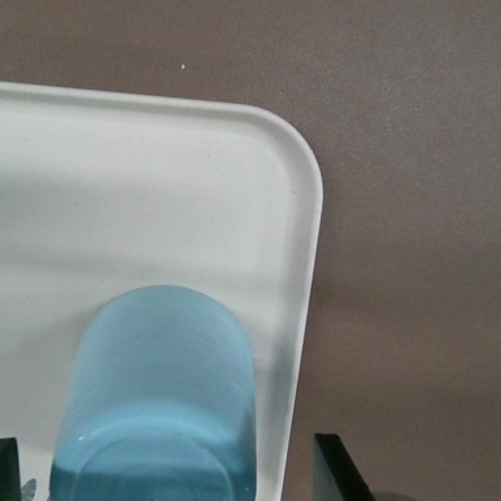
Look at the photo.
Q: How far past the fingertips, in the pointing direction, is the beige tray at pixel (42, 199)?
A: 3.8 centimeters
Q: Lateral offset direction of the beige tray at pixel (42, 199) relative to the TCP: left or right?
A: left
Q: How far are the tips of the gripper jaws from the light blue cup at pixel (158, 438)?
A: 4.6 centimeters
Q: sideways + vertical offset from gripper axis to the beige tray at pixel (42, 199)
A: left 5.1 centimeters; up 8.1 centimeters
